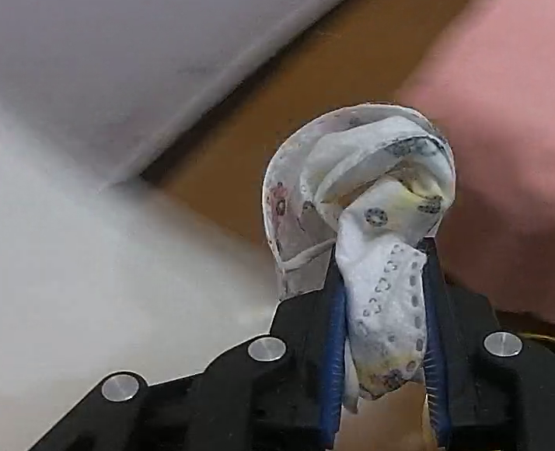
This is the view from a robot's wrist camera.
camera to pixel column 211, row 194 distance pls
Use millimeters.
It's 1051 millimeters away.
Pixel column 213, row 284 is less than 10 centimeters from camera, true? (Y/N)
N
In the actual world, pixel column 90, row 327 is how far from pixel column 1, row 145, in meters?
I'd say 0.114 meters.
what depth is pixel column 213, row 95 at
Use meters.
Around 1.117 meters.
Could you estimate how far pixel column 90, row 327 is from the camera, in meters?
0.151 meters or so.
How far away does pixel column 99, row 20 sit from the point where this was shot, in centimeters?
Depth: 71.9 centimeters.
